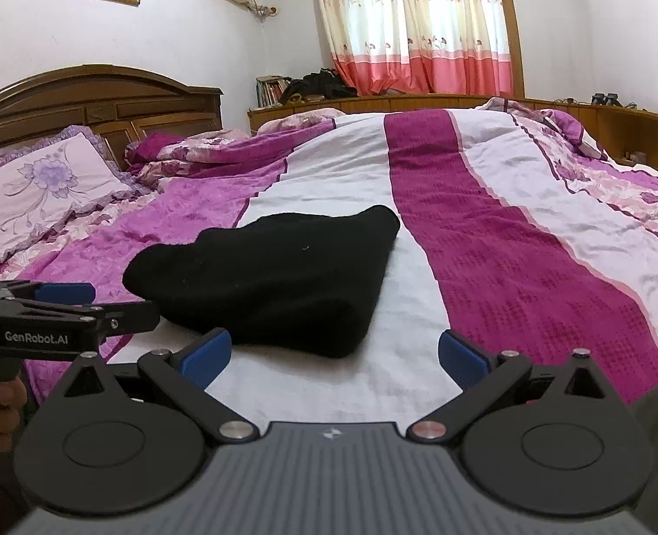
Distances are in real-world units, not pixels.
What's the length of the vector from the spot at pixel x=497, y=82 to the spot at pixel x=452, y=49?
The distance is about 1.5 ft.
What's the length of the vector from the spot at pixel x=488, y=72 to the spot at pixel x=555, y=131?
The distance is about 5.6 ft.
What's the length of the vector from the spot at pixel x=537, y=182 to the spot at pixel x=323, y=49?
The distance is about 8.7 ft.
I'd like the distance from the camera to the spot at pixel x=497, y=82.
I'd say 7.0 ft.
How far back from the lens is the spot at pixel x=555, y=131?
The camera is 2.9 ft from the spot at pixel x=555, y=131.
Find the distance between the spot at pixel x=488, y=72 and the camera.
Maybe 6.8 ft.
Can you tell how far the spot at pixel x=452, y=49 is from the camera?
6.9 ft.
